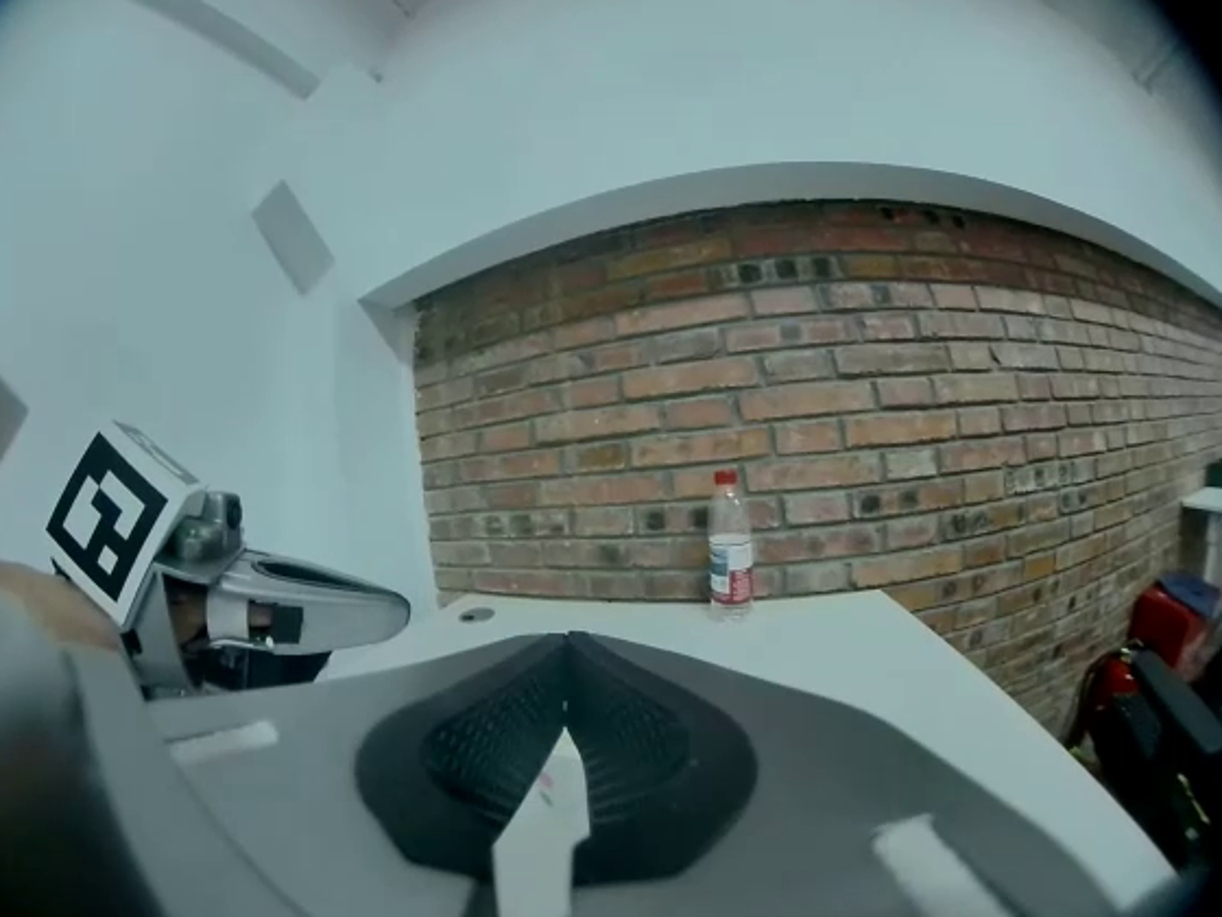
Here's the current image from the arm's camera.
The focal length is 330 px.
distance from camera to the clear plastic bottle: 43.9 cm
